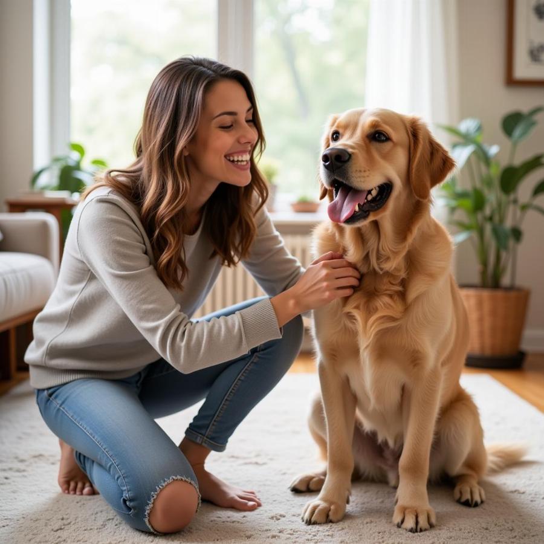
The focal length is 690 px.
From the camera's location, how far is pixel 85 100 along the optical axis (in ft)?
14.1

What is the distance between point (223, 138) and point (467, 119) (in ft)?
8.66

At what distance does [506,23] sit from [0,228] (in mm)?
2992

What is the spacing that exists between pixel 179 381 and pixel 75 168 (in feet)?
6.80

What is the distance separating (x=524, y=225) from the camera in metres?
4.10

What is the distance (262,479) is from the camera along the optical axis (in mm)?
1961

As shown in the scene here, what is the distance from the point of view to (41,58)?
4031 millimetres

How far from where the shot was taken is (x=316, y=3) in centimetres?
422

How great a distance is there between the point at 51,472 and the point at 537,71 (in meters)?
3.43

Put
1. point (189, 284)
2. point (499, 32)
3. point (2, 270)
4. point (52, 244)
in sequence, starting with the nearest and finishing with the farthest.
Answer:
1. point (189, 284)
2. point (2, 270)
3. point (52, 244)
4. point (499, 32)

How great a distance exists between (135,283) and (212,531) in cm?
59

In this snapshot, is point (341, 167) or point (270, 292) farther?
point (270, 292)

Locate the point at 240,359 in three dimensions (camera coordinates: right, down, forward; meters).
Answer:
(-0.08, 0.23, 1.82)

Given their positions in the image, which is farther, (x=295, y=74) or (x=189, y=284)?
(x=295, y=74)

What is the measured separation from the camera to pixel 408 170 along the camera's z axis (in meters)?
1.67

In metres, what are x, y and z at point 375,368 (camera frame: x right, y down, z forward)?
(0.24, 0.23, 1.63)

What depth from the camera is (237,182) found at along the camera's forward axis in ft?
5.69

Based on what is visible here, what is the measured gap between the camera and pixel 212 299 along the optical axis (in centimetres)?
396

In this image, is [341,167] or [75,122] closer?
[341,167]

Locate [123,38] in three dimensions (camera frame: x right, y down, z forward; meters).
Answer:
(-0.92, -1.44, 4.26)

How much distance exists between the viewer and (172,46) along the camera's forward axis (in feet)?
13.9

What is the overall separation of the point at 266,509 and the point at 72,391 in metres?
0.56

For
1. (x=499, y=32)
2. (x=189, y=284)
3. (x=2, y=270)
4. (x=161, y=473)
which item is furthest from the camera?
(x=499, y=32)
